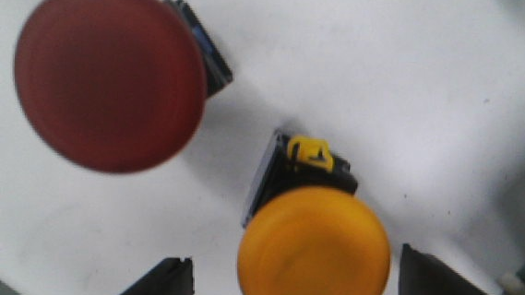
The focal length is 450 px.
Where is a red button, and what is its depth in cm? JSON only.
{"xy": [109, 70], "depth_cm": 9.3}
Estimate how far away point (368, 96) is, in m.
0.176
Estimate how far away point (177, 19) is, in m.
0.095
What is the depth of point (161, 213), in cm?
18.1
